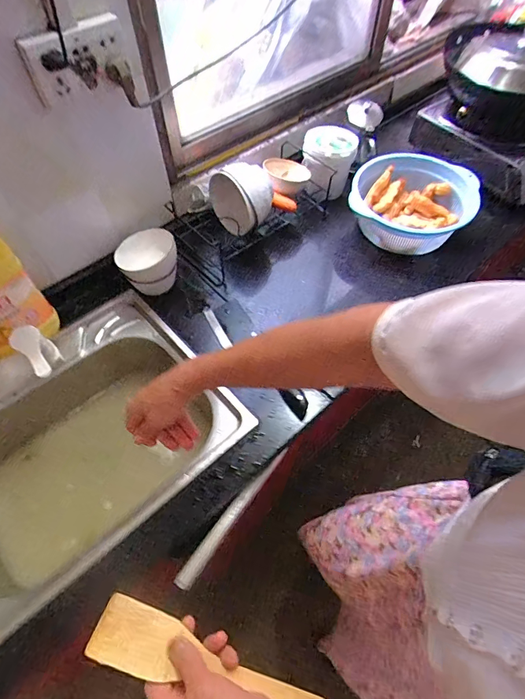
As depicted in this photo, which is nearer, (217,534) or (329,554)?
(217,534)

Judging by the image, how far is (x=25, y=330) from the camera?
2.118 ft

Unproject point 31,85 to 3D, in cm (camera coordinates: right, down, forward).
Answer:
(-32.4, -37.0, 54.5)

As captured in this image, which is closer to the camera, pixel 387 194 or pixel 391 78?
pixel 387 194

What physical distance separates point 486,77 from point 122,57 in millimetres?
802

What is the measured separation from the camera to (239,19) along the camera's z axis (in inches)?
38.81

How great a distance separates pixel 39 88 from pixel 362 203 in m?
0.583

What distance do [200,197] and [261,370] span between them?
23.05 inches

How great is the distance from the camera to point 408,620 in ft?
1.708

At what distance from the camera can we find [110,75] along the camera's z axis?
57.4 centimetres

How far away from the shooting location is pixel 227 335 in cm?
80.1

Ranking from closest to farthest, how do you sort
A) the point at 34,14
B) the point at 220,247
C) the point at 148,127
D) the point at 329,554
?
the point at 34,14 < the point at 148,127 < the point at 329,554 < the point at 220,247

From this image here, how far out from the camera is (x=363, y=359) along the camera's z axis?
392 mm

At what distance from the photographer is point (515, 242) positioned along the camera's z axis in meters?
1.102

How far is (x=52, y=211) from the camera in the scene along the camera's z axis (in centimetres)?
67.8

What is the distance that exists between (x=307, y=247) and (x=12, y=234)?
61.3 cm

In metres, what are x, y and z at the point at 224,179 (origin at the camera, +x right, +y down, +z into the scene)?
(-0.075, -0.338, 0.772)

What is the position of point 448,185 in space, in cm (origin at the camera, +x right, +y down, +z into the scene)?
(41.5, -36.5, 86.5)

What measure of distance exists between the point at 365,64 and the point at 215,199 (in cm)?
60.3

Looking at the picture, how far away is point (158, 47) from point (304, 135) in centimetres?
37.5

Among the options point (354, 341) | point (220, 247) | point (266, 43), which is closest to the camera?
point (354, 341)

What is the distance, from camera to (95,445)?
0.802 metres

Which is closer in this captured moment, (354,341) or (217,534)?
(354,341)
